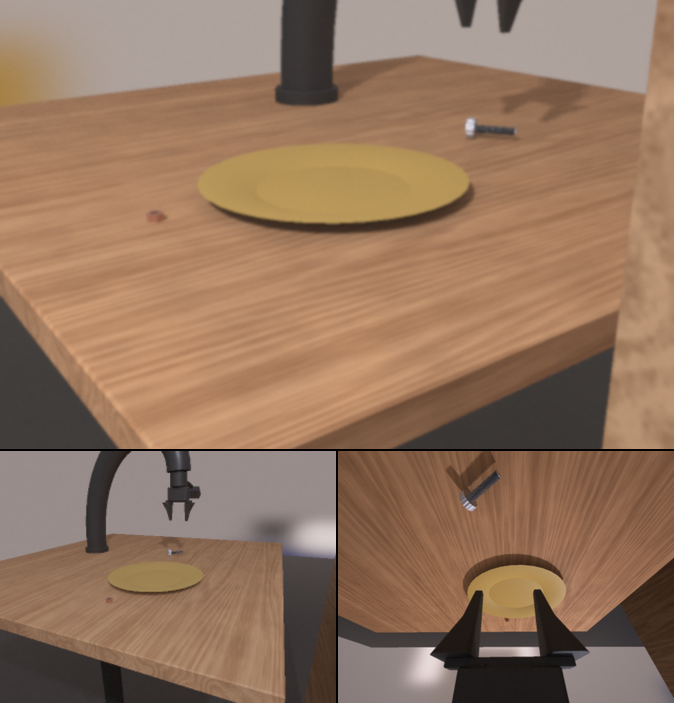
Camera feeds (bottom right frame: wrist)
Question: how far left or right do the fingers have to go to be in line with the bolt
In mm, please. Format: JSON Positive means right.
Answer: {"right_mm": -44}

Question: Measured only along the gripper's pointing direction, how far away from the fingertips is the bolt? In mm, please. Format: JSON
Answer: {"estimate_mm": 113}

Question: left or right for the plate
Format: JSON
Answer: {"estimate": "right"}

Question: how far ahead of the gripper tips is the plate along its axis
In mm, please. Format: JSON
Answer: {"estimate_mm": 125}

